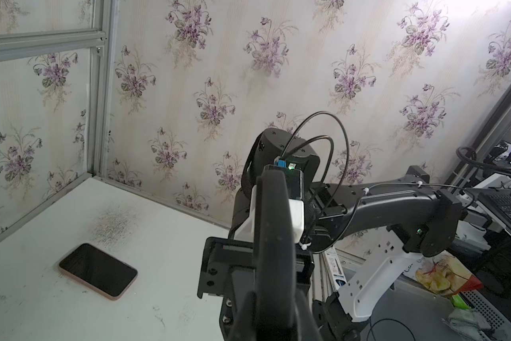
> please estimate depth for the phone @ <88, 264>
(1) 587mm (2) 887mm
1
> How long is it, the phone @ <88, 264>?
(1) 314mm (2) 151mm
2
